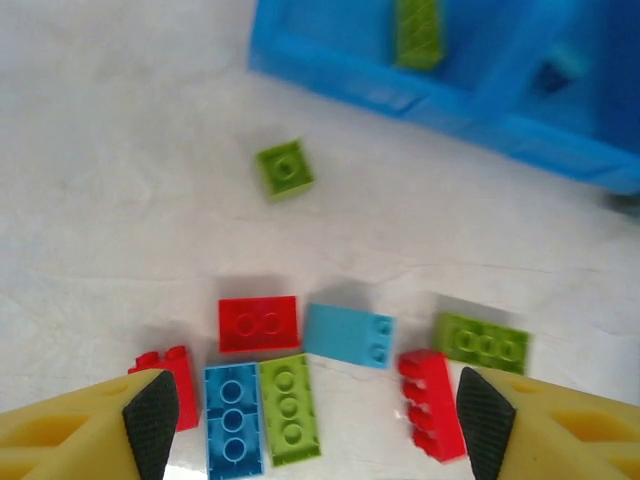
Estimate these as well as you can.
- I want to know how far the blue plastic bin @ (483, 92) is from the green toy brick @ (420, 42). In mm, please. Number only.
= 77
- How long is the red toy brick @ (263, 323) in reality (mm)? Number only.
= 46
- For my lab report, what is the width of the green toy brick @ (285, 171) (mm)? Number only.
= 30
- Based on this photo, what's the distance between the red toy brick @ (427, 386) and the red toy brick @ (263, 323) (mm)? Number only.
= 109
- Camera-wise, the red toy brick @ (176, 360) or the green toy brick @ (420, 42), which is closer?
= red toy brick
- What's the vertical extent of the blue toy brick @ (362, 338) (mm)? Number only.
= 41
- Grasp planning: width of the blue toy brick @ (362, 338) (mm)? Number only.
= 30
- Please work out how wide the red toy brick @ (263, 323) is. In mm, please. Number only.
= 31
